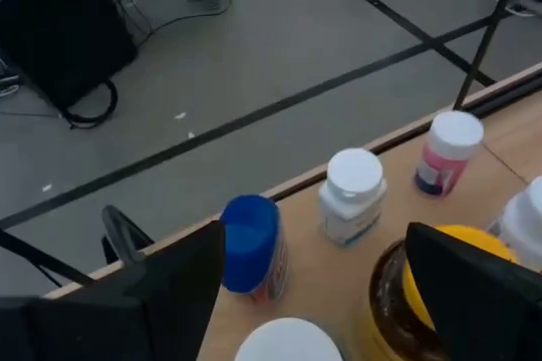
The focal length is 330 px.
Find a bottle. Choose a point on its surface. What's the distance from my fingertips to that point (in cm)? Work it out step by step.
Where the fingertips would meet: at (323, 240), depth ~ 11.0 cm
Bottle: at (354, 187), depth ~ 22.2 cm
Forward = object depth - fingertip depth = 22.2 - 11.0 = 11.2 cm
Right of the fingertips ~ 3.2 cm
Down from the fingertips ~ -1.7 cm
Distance = sqrt(forward**2 + right**2 + down**2) = sqrt(11.2**2 + 3.2**2 + (-1.7)**2) = 11.8 cm
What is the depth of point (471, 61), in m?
1.771
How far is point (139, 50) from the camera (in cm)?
214.0
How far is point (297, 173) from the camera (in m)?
1.445
